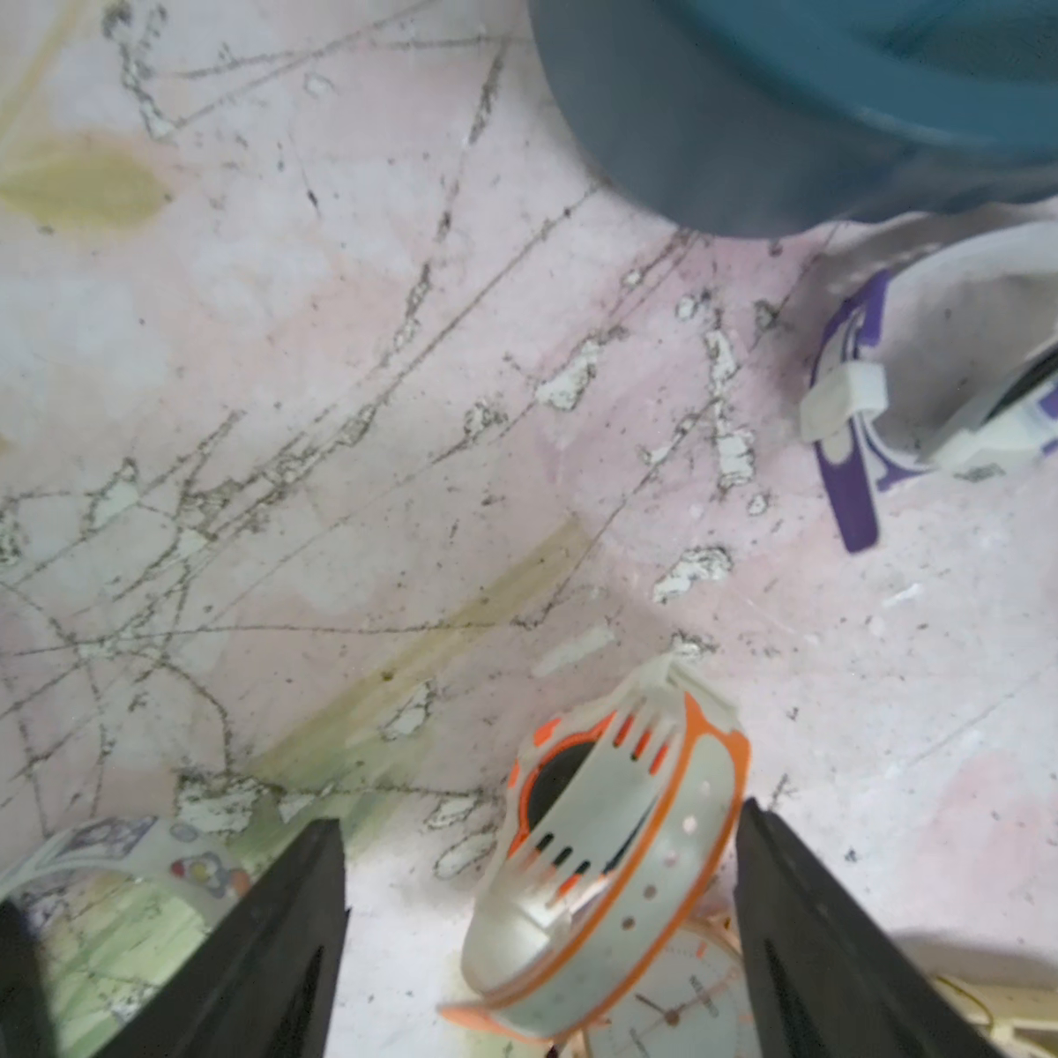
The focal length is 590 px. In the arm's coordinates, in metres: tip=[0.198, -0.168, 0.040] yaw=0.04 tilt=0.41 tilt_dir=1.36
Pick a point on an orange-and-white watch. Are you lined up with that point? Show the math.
Orange-and-white watch: pixel (615, 825)
Where the gripper would land: (534, 796)
Offset right in the image ≈ 0.012 m
Offset up in the image ≈ 0.003 m
Image right, in the arm's axes = (cos(yaw), sin(yaw)) = (cos(0.04), sin(0.04)) = (0.999, 0.040)
Image up, in the arm's axes = (-sin(yaw), cos(yaw)) = (-0.040, 0.999)
Move = offset right × image right + offset up × image up = 0.012 × (0.999, 0.040) + 0.003 × (-0.040, 0.999) = (0.012, 0.003) m
New position = tip + move = (0.198, -0.168) + (0.012, 0.003) = (0.210, -0.165) m
Length of the move = √(0.012² + 0.003²) = 0.012 m
Lined up (within 0.02 m)? 0.012 < 0.02, so yes
